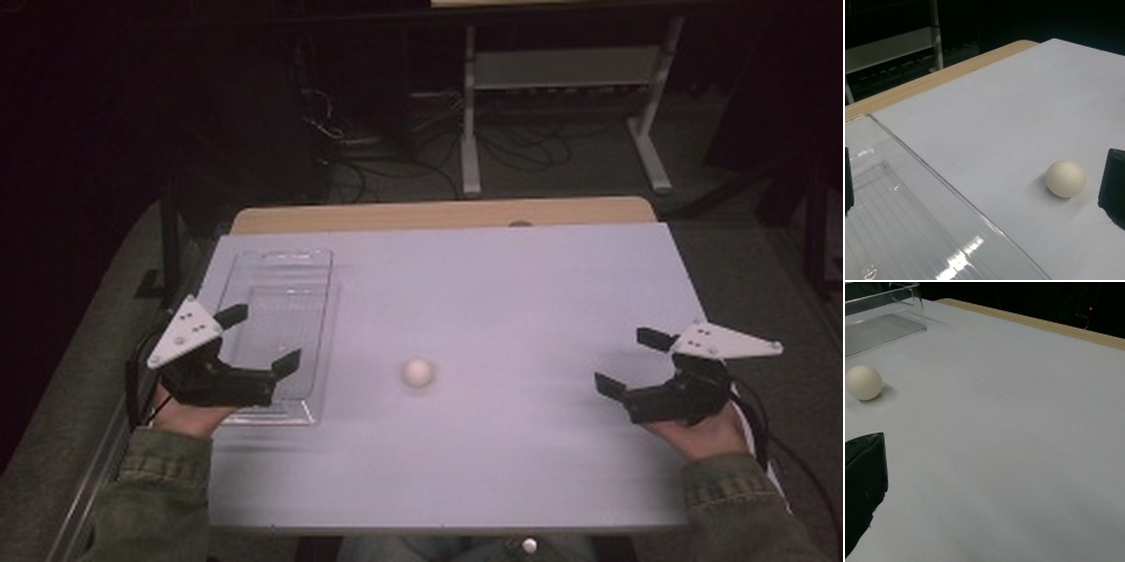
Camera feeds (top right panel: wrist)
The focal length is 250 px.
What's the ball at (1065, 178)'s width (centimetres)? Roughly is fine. 4 cm
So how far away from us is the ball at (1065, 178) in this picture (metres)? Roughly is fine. 0.26 m
